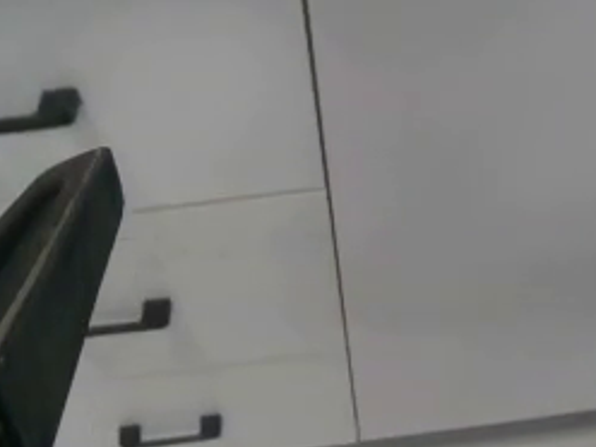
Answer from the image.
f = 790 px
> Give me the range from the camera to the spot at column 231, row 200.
56.2 cm
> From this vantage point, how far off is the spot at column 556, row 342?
76.3 cm
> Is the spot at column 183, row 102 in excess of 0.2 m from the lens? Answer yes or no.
yes
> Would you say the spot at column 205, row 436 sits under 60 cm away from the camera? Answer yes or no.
no
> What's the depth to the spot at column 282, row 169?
54.0 cm
